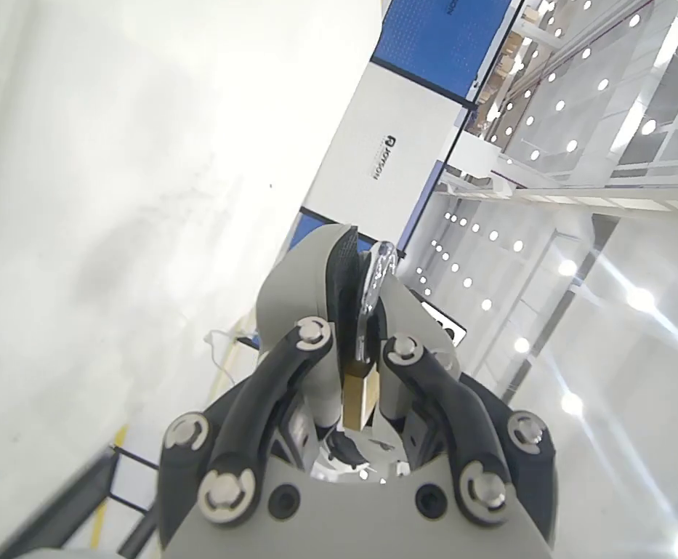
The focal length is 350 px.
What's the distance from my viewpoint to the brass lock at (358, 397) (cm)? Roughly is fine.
12 centimetres
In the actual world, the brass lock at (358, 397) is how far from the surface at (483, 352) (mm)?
6157 millimetres
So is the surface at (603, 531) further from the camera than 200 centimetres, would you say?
yes
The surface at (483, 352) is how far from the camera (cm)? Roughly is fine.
567 centimetres
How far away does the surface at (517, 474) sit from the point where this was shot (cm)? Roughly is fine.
7 centimetres
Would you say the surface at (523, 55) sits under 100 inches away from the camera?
no
